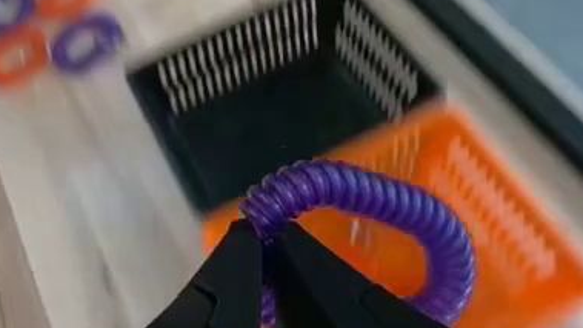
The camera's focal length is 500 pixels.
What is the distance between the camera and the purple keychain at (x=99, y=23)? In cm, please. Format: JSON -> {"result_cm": 39.0}
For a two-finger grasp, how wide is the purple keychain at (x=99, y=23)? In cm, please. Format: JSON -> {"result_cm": 5.7}
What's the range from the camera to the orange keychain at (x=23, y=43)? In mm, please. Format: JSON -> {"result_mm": 389}
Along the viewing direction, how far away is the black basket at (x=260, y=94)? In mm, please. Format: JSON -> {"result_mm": 344}
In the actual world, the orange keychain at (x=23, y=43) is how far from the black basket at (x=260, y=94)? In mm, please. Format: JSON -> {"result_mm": 192}
